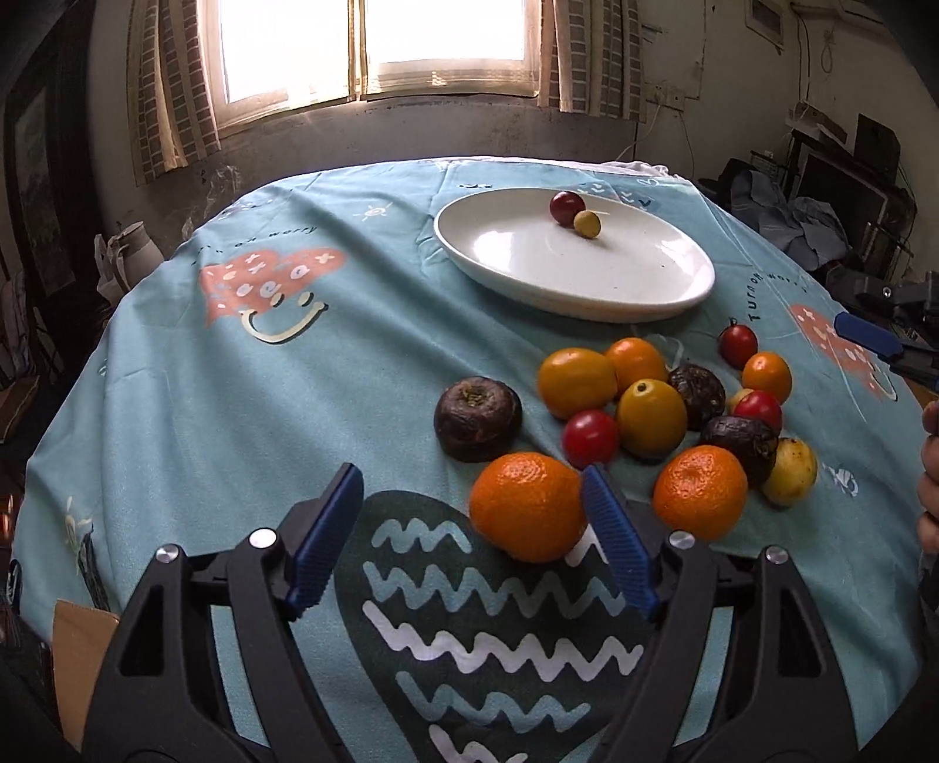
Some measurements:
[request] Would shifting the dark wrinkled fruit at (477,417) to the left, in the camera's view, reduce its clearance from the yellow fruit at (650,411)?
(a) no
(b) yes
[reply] a
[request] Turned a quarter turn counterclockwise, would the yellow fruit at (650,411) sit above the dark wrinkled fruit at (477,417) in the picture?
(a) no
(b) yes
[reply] b
